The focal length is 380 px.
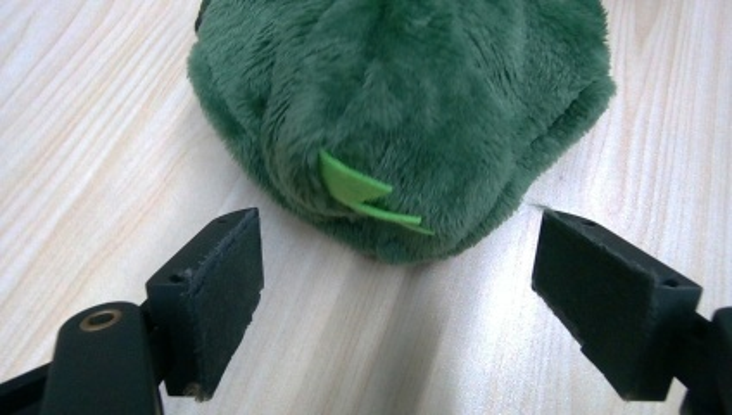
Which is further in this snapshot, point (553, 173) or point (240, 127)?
point (553, 173)

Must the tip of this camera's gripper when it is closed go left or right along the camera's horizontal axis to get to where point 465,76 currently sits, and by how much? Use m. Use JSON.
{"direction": "right", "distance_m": 0.019}

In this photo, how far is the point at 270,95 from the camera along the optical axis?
4.71 inches

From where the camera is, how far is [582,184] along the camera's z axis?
16.8cm

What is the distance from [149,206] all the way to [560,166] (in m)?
0.18

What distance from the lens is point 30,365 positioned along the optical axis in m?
0.14

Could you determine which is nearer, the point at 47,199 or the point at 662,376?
the point at 662,376

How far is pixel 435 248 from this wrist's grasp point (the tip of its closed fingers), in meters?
0.02

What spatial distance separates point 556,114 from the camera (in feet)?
0.41

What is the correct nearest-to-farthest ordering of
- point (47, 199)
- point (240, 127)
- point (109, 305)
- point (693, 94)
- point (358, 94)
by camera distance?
point (109, 305) < point (358, 94) < point (240, 127) < point (47, 199) < point (693, 94)

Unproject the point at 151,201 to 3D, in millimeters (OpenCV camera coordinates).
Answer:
(-93, -3, 161)

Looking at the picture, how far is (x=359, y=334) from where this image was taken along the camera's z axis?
0.469ft

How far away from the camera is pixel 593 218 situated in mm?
162

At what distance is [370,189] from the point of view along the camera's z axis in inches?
4.12

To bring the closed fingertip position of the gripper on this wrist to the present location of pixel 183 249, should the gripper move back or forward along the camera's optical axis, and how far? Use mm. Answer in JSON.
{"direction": "back", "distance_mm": 39}

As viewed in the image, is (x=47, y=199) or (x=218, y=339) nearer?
(x=218, y=339)

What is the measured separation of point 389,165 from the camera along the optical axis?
10.6cm

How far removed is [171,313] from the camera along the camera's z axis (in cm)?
6.5

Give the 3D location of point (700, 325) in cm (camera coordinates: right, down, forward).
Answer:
(5.9, 2.1, 6.5)

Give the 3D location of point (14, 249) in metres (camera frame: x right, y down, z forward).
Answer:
(-0.144, 0.017, 0.152)

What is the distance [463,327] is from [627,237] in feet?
0.27

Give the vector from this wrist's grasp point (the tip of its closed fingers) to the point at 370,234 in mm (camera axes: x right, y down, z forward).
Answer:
(-8, 2, 17)

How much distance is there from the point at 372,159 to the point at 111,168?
131 mm

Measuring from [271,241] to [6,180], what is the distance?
0.399 feet

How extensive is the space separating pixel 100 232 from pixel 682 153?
263 millimetres

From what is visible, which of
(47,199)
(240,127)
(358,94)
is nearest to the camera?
(358,94)
